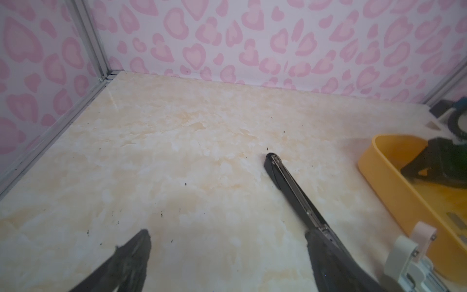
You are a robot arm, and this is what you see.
The gap from the gripper tips to the long black stapler located at x=291, y=182 is around 8.6 inches.
